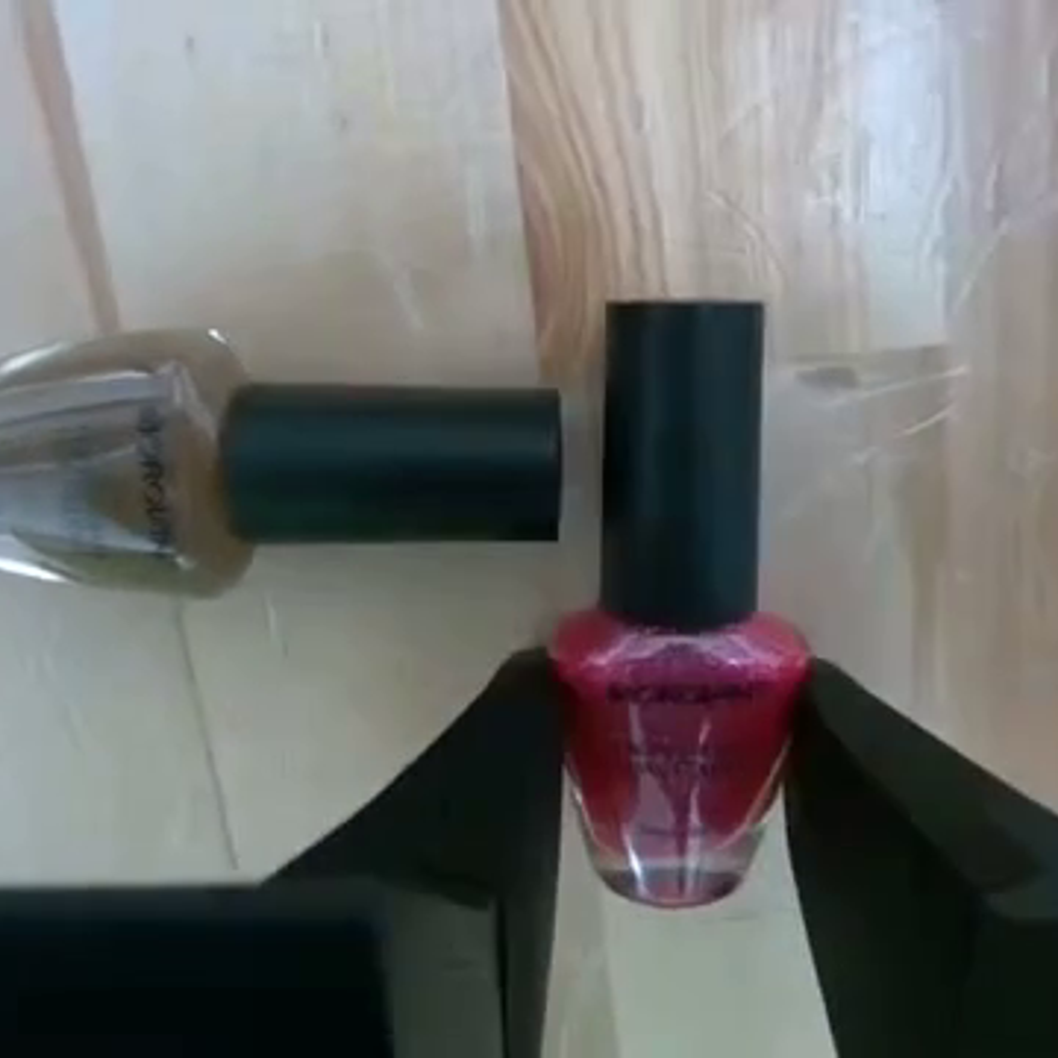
**Question:** The small nail polish bottle @ (101,465) stays where it is. Does the red bottle @ (683,665) need to move up or down in the image to get there?
**Answer:** up

**Question:** With the small nail polish bottle @ (101,465) as the goal, is the required motion of the red bottle @ (683,665) to the left or to the right in the image?
**Answer:** left

**Question:** Along the horizontal axis of the image, is the dark cap @ (683,342) left or right of the small nail polish bottle @ (101,465)?
**Answer:** right

**Question:** Does the dark cap @ (683,342) have a width below 1 inch? Return a boolean.
**Answer:** True

**Question:** relative to the red bottle @ (683,665), is the dark cap @ (683,342) down or up in the photo
**Answer:** up

